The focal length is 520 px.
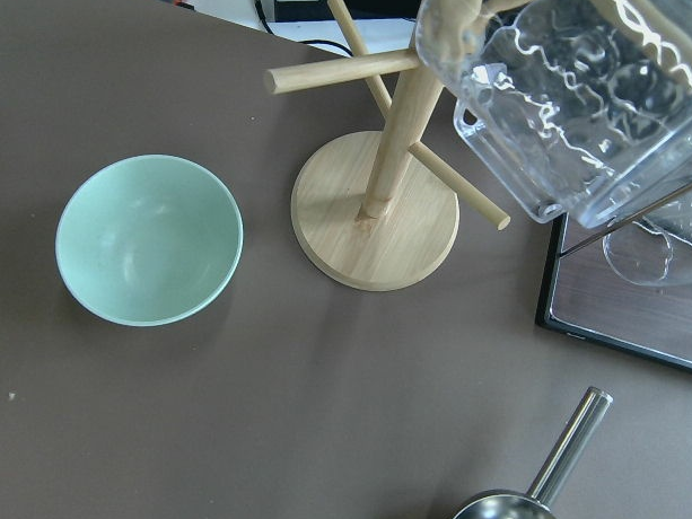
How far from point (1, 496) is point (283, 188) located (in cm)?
32.0

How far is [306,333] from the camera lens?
1.417 ft

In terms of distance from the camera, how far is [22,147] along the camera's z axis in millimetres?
455

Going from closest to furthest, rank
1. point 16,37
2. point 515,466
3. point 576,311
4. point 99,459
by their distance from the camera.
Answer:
point 99,459 → point 515,466 → point 576,311 → point 16,37

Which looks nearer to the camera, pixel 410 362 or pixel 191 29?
pixel 410 362

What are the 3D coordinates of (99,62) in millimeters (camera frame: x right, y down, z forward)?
(-229, -184, 485)

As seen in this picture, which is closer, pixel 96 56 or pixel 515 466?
pixel 515 466

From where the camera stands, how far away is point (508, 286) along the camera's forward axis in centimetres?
46.1

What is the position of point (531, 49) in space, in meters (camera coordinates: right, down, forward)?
(0.066, -0.075, 0.186)

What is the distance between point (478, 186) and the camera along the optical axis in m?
0.488

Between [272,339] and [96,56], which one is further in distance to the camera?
[96,56]

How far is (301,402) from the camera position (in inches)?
16.38

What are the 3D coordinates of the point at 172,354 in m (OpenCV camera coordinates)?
(-0.139, 0.076, 0.417)

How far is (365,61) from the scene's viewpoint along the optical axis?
237 mm

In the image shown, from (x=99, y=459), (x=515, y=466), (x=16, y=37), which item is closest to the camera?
(x=99, y=459)

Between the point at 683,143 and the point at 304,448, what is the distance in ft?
1.087

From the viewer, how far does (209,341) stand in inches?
16.65

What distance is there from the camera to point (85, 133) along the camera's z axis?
18.27 inches

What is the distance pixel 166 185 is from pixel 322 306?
0.160 m

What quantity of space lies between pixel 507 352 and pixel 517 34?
0.311m

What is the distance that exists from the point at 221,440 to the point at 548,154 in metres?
0.327

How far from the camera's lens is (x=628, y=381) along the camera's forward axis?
17.56 inches

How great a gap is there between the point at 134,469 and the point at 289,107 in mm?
334
